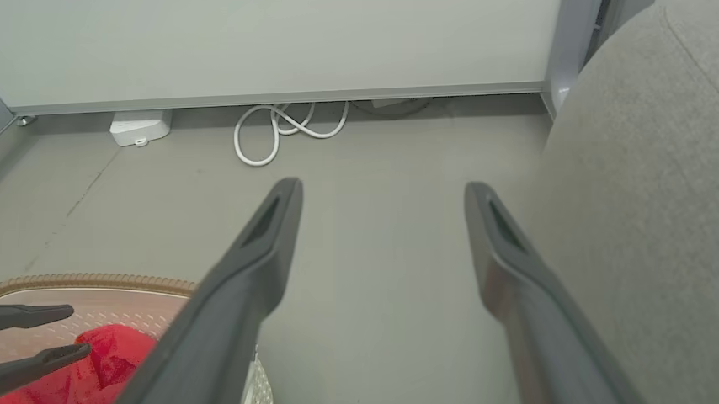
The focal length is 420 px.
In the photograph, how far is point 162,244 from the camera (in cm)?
59.8

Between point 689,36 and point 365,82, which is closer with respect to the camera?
point 689,36

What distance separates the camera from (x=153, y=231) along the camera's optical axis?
0.614 m

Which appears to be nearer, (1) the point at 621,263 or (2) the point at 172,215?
(1) the point at 621,263

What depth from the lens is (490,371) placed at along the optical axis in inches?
17.09

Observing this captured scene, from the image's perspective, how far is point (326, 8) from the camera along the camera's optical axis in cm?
54.7

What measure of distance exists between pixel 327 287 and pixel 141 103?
0.465m

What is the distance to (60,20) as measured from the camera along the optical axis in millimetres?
596

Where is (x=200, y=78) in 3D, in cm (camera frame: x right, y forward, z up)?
(-25.3, 65.7, 19.7)

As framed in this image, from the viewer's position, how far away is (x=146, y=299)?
1.261 ft

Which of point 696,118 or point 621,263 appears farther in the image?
point 621,263

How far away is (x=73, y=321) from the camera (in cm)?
42.1

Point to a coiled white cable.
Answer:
(280,131)

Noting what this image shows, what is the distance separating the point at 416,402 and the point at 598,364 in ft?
1.333

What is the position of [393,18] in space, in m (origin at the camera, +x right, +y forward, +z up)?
(0.046, 0.549, 0.253)

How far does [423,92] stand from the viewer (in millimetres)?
635

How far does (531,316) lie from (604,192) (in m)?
0.200

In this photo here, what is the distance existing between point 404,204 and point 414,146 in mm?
124
